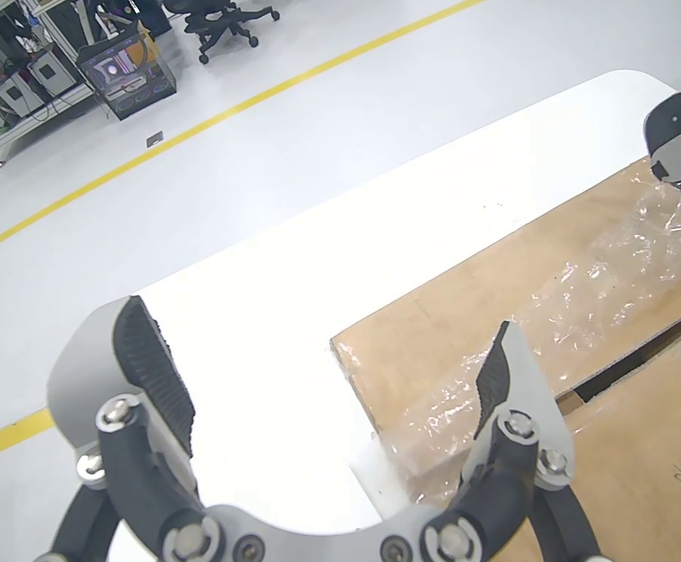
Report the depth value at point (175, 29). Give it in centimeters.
323.1
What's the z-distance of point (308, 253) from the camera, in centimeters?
54.0
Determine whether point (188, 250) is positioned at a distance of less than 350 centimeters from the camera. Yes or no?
Yes.
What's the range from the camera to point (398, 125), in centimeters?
167.4
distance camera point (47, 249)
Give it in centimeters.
182.2
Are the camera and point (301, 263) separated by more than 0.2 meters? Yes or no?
Yes.
